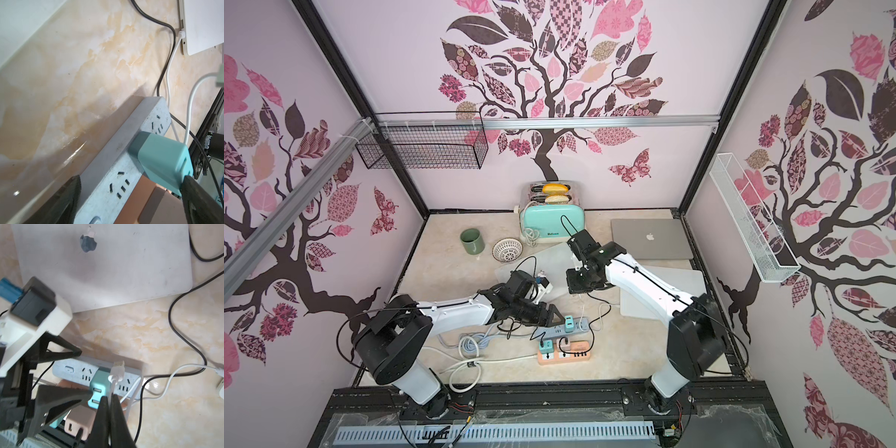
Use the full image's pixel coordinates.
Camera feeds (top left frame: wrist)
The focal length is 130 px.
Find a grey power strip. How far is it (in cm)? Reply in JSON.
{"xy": [118, 160], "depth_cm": 11.3}
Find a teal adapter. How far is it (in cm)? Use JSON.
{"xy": [160, 160], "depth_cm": 10.1}
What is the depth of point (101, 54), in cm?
12.2
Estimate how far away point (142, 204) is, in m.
0.145
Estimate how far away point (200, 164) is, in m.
0.335
